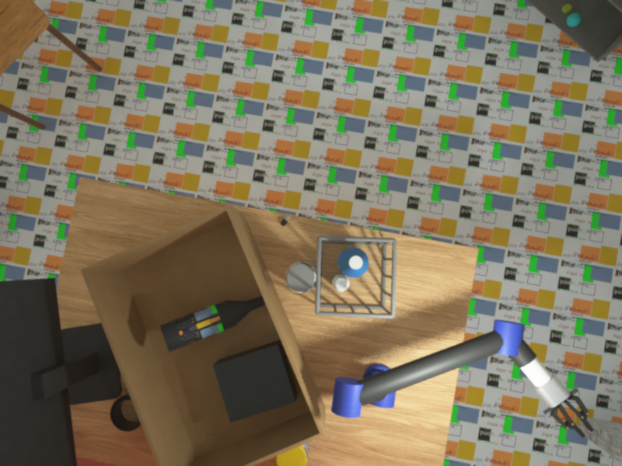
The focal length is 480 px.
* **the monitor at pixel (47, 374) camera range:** 1.14 meters.
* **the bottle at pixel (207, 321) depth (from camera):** 1.28 meters.
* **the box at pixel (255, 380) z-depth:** 1.29 meters.
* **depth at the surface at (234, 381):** 1.30 meters.
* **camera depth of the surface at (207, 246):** 1.40 meters.
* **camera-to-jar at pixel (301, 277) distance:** 1.24 meters.
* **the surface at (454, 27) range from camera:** 2.21 meters.
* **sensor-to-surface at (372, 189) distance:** 2.18 meters.
